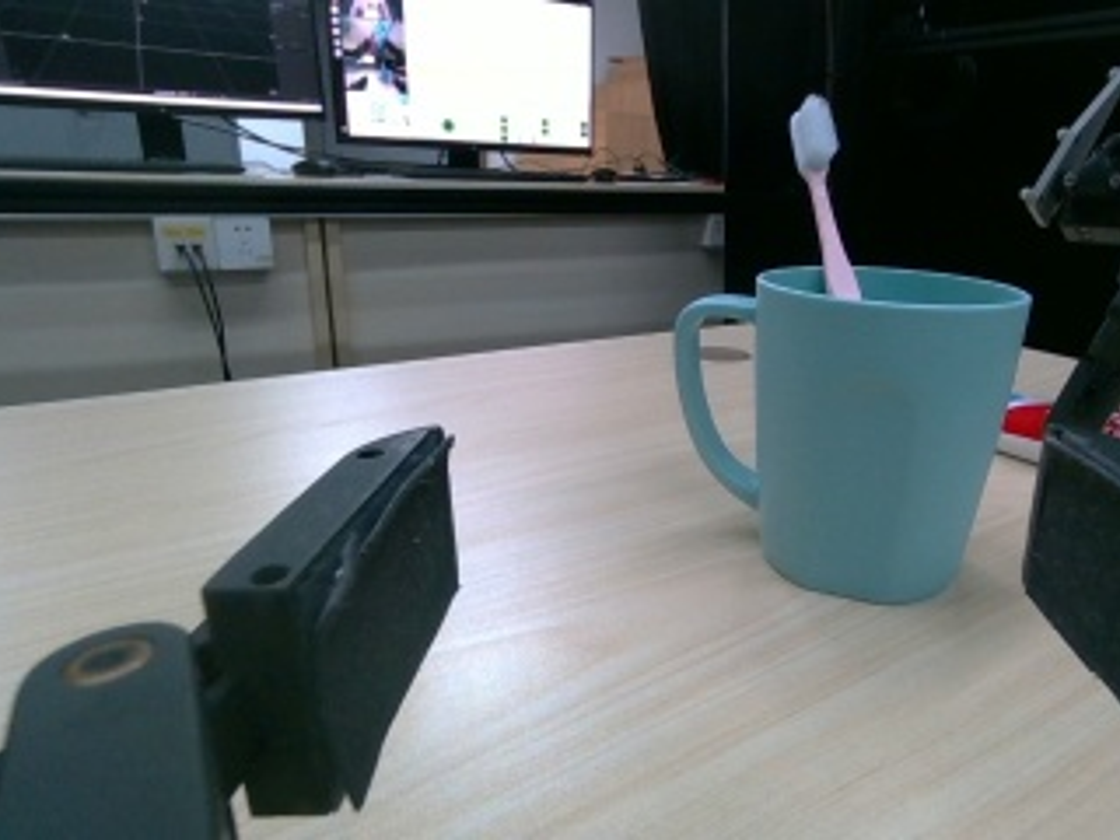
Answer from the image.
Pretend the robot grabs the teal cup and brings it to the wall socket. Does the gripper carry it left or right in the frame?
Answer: Left
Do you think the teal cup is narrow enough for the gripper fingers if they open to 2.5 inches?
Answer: No
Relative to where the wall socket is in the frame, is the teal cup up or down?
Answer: Down
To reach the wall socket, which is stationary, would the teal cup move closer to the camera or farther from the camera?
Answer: Farther
